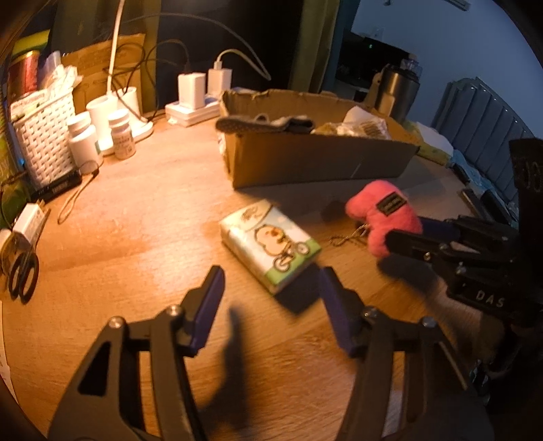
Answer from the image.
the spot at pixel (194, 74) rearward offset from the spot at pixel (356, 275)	10.1 cm.
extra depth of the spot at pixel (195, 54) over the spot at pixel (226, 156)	26.7 cm.
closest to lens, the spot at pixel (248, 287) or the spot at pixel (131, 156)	The spot at pixel (248, 287).
